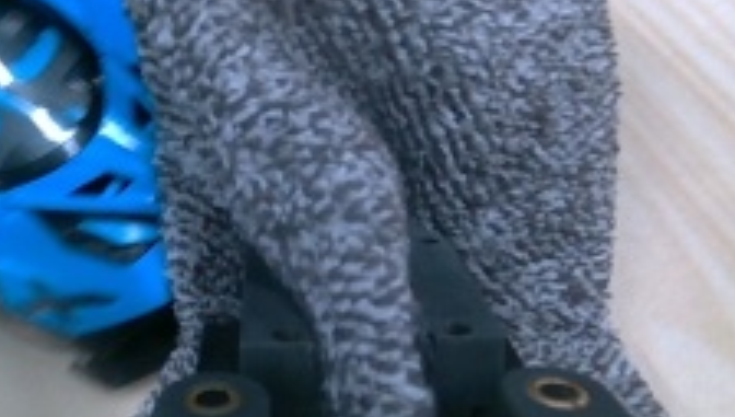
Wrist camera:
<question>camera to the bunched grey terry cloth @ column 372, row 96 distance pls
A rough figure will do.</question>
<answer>The bunched grey terry cloth @ column 372, row 96 sits about 0.10 meters away.</answer>
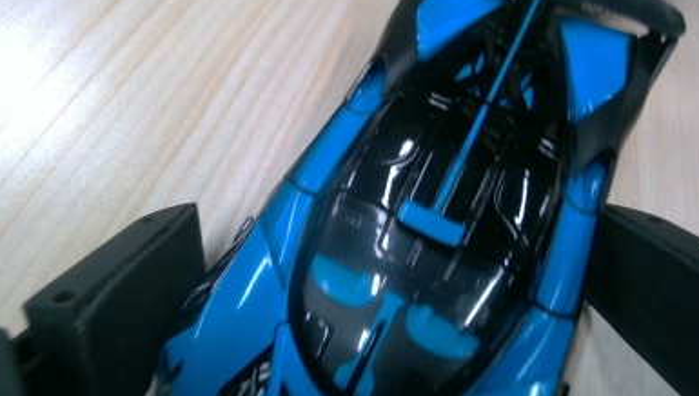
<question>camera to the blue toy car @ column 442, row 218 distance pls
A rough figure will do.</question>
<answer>The blue toy car @ column 442, row 218 sits about 0.07 meters away.</answer>
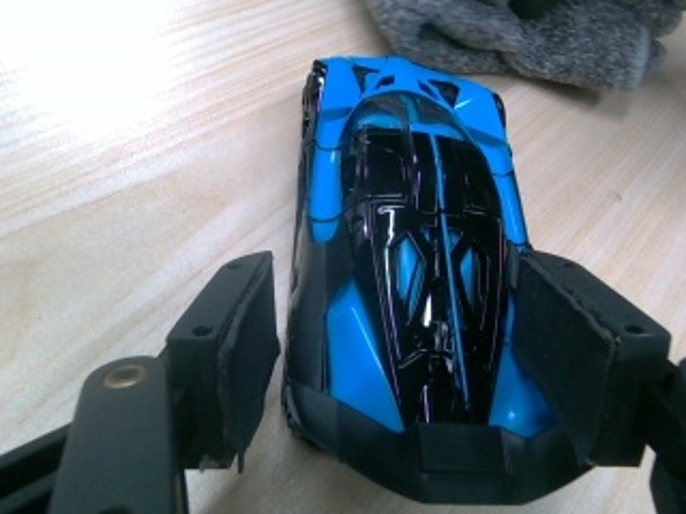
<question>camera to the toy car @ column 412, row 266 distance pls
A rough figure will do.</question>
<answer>The toy car @ column 412, row 266 sits about 0.11 meters away.</answer>
